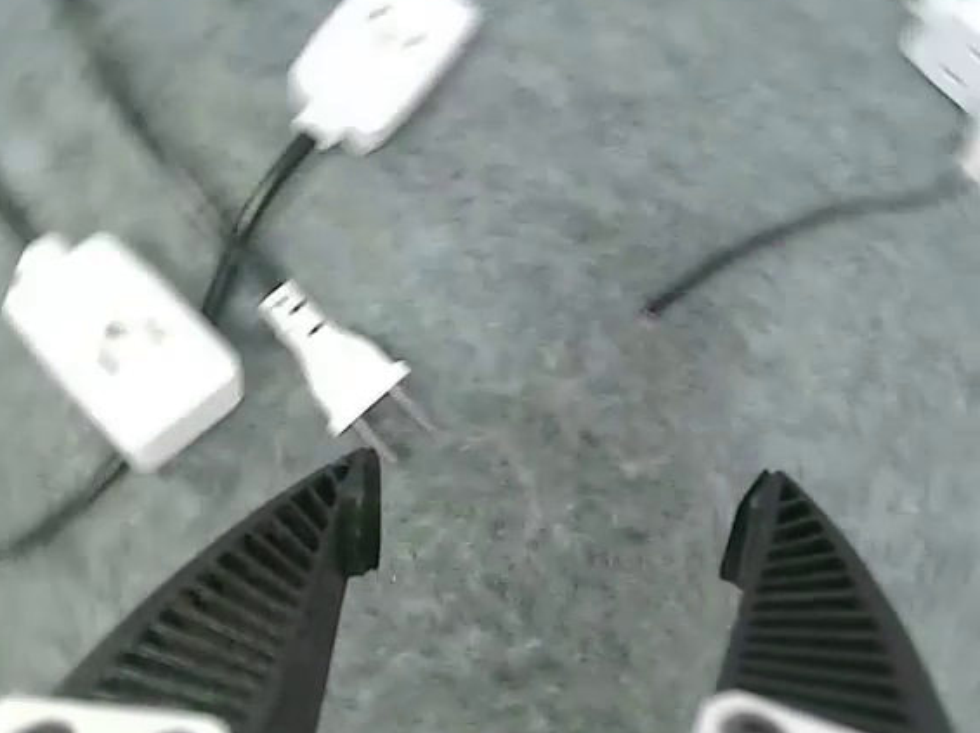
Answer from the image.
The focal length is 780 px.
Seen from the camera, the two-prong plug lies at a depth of 198 millimetres.
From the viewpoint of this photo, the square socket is 171 millimetres away.
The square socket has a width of 33 millimetres.
